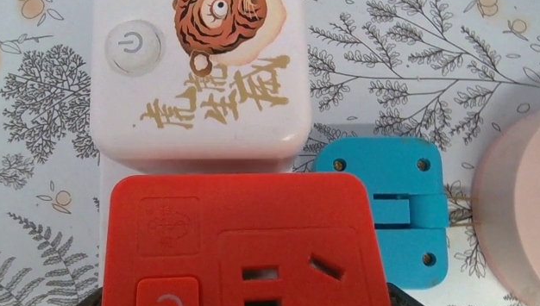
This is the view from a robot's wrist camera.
### How far from the camera would you say the point at 165,233 is?
A) 0.074 m
B) 0.044 m
A

### Is the point at 266,146 further away from the camera than the point at 396,176?
A) No
B) Yes
A

### Estimate how far from the lens the point at 506,57 is.
A) 0.193 m
B) 0.500 m
C) 0.311 m
A

### Identify the one closer to the camera: the point at 285,23 or the point at 105,290.
A) the point at 285,23
B) the point at 105,290
B

### Compute the depth of the point at 132,161 in camera coordinates.
A) 0.316 m
B) 0.173 m
C) 0.095 m
D) 0.578 m
C

### how far is the point at 506,57 from the point at 266,146 in real life
A) 0.160 m
B) 0.684 m
C) 1.414 m
D) 0.331 m
A

